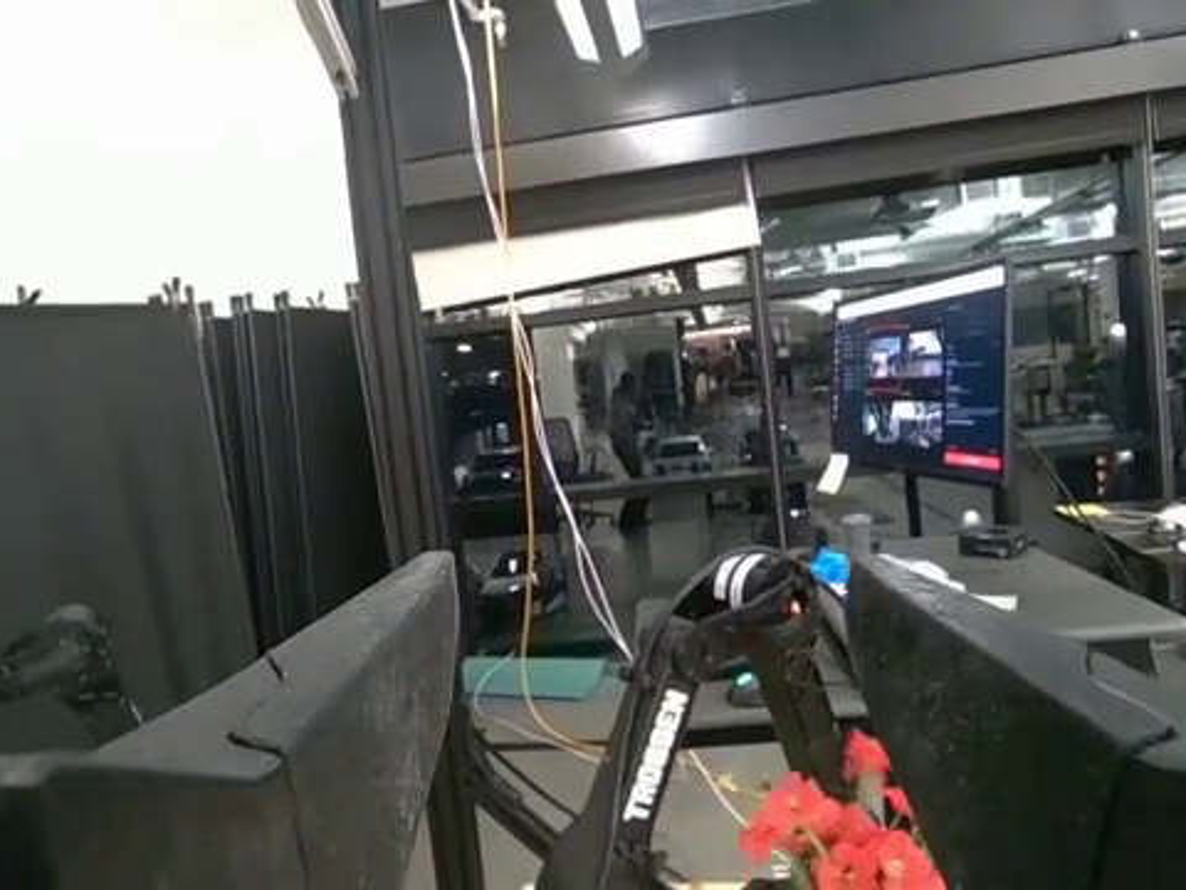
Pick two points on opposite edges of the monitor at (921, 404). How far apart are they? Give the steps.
True size: about 30.2 cm
Edge pixels: (921, 285), (921, 473)
Size in the image = 473 - 285 = 188 px
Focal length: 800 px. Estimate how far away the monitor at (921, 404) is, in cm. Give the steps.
Distance = focal length * true size / size in the image = 800 * 30.2 / 188 = 128.5 cm
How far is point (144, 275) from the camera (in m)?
2.465
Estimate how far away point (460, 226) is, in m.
3.582
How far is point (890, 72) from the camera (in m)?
3.135
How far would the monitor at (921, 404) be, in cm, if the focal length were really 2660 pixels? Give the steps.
Distance = focal length * true size / size in the image = 2660 * 30.2 / 188 = 427.3 cm
